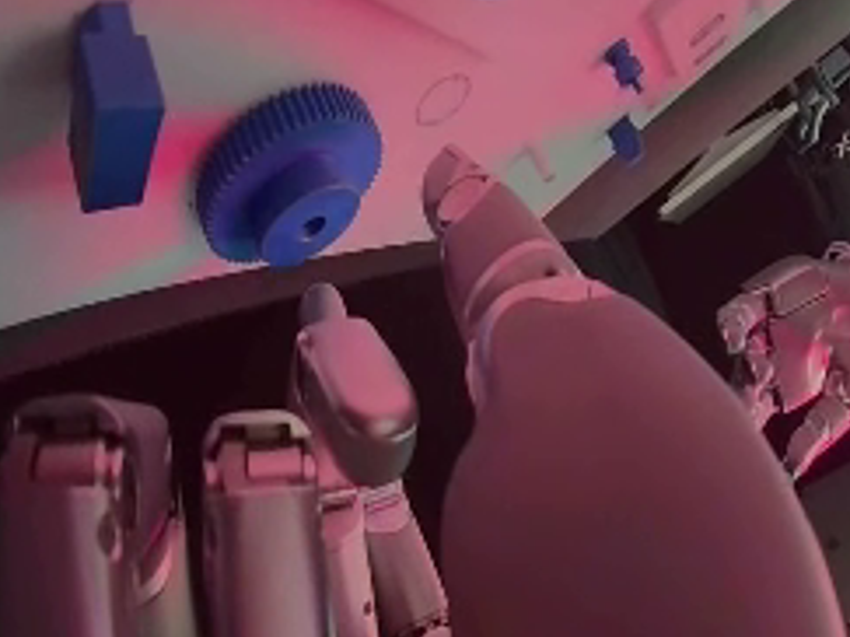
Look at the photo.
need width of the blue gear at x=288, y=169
About 56 mm, judging by the image.
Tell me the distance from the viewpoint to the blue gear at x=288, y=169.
121 mm.
